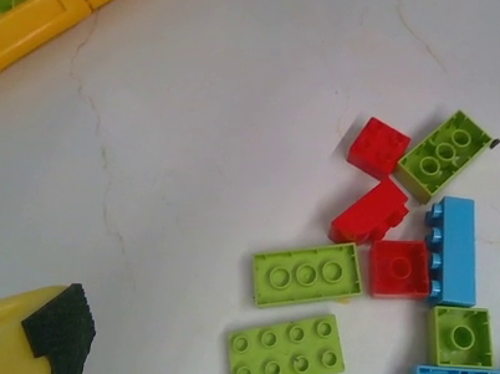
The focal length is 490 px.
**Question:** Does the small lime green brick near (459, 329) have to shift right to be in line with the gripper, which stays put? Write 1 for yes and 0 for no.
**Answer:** 0

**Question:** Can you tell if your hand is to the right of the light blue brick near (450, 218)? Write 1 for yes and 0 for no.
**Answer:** 0

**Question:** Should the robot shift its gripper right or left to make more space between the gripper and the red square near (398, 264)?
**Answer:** left

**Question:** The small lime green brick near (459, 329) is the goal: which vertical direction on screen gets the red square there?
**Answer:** down

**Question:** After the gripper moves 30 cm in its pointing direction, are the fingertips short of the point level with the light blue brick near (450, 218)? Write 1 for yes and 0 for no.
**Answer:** 0

